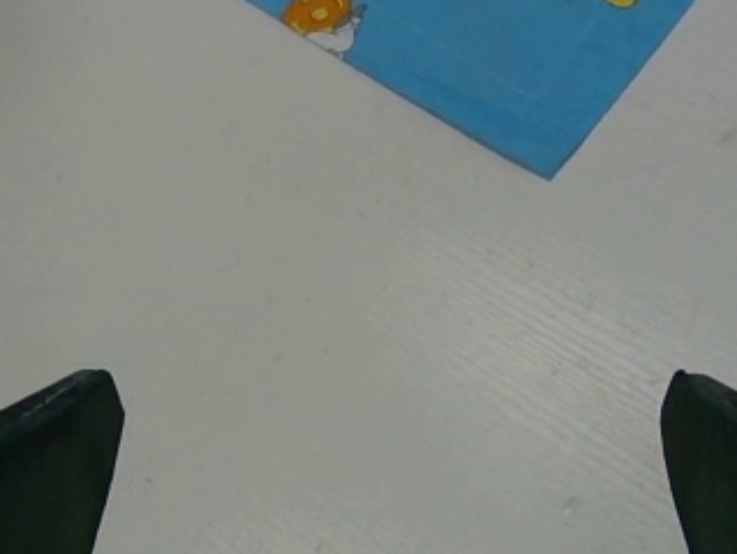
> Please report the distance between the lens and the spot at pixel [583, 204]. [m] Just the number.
0.341
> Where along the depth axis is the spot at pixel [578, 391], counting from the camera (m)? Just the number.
0.319
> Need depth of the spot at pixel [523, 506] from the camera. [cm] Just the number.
31.2
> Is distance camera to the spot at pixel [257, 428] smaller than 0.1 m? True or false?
false
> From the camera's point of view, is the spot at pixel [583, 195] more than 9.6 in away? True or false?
true
